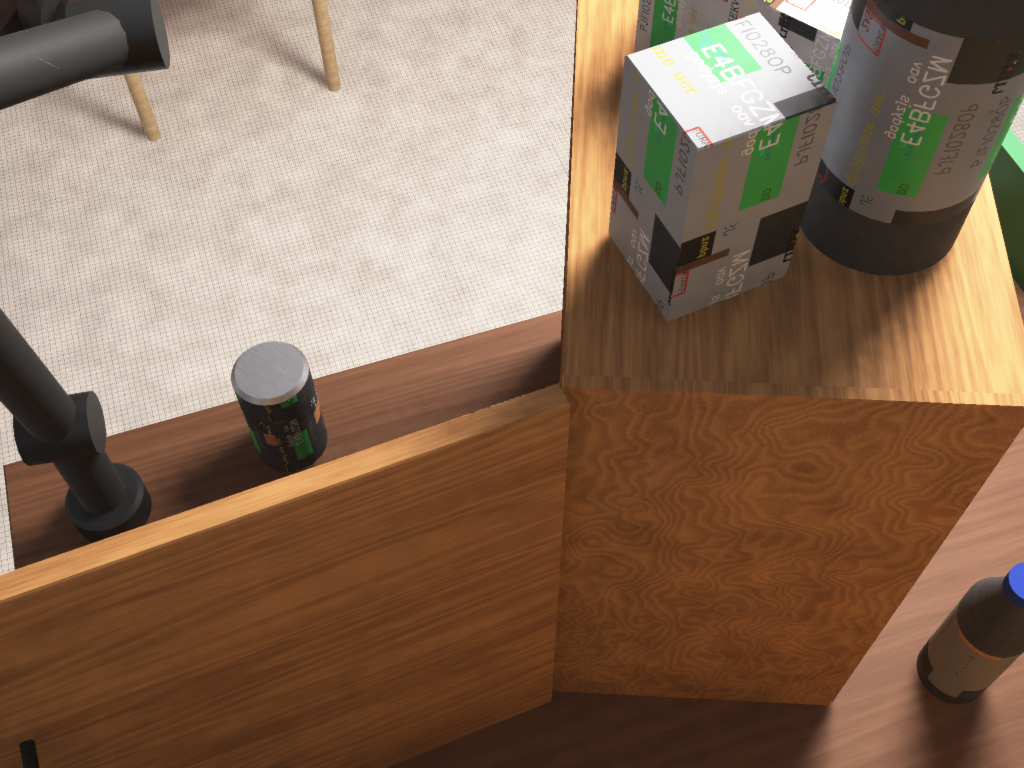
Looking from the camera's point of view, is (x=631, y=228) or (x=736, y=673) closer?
(x=631, y=228)

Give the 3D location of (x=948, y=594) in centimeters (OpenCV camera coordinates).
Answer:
(37.5, 18.1, 99.4)

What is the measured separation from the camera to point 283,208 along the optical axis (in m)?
2.23

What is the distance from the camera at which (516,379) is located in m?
1.12

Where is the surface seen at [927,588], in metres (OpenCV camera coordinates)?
(0.358, 0.176, 0.997)

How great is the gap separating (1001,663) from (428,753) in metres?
0.44

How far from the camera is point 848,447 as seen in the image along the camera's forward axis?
0.60 meters

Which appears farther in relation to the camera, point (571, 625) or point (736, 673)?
point (736, 673)

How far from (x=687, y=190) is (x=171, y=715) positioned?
426mm

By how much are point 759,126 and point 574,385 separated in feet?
0.50

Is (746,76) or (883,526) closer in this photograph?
(746,76)

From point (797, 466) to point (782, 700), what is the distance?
0.39 m

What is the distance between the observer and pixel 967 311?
1.953ft

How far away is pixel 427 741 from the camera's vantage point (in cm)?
90.2

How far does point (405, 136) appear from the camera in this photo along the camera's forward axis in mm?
2333

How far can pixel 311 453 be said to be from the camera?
1.05 meters

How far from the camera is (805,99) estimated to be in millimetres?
506
